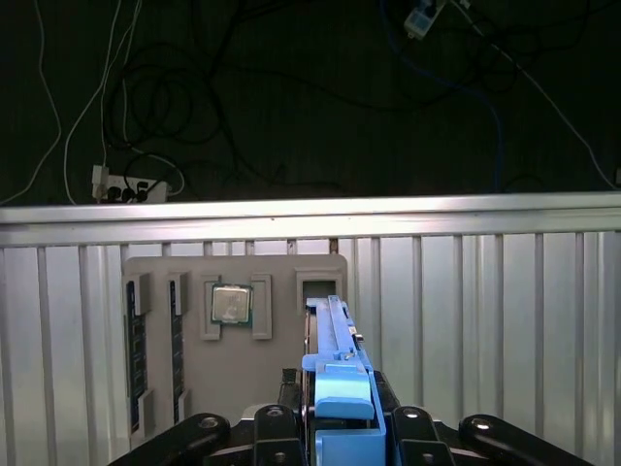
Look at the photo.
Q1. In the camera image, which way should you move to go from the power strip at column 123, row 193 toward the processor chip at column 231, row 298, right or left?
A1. Right

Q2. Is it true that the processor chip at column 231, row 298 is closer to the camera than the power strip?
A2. Yes

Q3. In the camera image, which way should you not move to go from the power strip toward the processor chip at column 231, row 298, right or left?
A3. Left

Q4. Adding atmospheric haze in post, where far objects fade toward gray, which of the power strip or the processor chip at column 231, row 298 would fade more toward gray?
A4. The power strip

